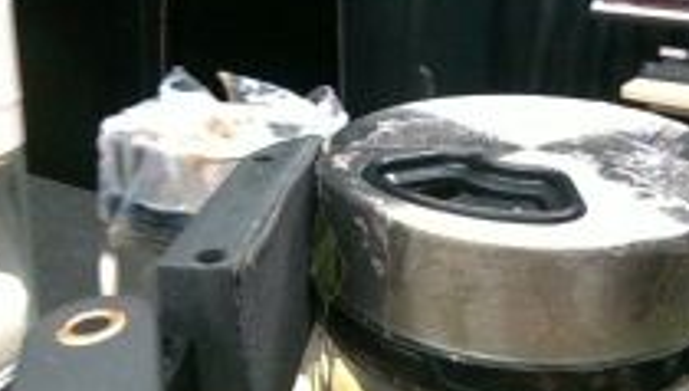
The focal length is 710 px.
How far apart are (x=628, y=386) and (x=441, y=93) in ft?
5.60

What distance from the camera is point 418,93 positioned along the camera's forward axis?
1.59 m

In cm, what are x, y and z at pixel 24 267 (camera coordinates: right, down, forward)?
(-10.2, 2.3, 25.3)

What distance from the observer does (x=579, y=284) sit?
0.219 feet

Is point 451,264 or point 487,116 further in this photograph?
point 487,116

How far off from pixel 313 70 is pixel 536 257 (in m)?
1.42

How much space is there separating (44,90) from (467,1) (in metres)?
0.98

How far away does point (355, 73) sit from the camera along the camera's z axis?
5.384ft

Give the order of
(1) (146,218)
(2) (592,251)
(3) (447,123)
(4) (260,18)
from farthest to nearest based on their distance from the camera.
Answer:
1. (4) (260,18)
2. (1) (146,218)
3. (3) (447,123)
4. (2) (592,251)

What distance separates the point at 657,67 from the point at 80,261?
1433 millimetres

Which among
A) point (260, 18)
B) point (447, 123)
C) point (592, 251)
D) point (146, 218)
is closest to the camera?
point (592, 251)

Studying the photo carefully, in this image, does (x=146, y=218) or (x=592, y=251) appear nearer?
(x=592, y=251)

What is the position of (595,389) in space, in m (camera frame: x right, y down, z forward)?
(0.025, 0.019, 0.070)

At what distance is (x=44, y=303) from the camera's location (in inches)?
12.51

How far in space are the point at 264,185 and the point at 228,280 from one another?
0.02 m

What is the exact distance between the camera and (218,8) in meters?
1.53

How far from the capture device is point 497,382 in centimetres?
7.1

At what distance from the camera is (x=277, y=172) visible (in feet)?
0.30

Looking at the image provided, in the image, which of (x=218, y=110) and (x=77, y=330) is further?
(x=218, y=110)

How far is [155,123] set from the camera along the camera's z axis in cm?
16.1

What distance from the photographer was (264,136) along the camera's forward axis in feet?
0.54

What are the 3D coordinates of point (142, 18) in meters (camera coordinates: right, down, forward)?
(-0.400, -0.360, 1.491)
